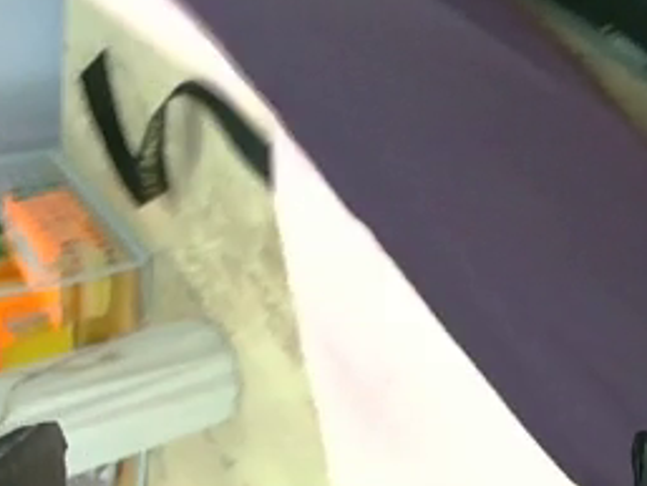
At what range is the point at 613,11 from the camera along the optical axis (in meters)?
0.376

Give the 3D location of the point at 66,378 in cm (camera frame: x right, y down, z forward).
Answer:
(-16.7, 8.9, 65.3)

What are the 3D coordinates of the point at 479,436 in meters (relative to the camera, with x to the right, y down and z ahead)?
(0.080, 0.099, 0.493)

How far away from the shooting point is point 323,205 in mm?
572

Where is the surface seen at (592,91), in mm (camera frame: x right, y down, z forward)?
(107, -60, 386)

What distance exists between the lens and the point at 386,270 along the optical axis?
534 mm

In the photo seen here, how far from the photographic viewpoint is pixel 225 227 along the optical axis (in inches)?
26.84

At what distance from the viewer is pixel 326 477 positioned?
63.8 cm

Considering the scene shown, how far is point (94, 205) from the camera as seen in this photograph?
86.4 cm

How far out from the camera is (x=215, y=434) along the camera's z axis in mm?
768

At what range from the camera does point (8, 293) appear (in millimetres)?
889

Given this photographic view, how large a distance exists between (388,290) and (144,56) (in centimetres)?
29.9

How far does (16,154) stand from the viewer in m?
0.911
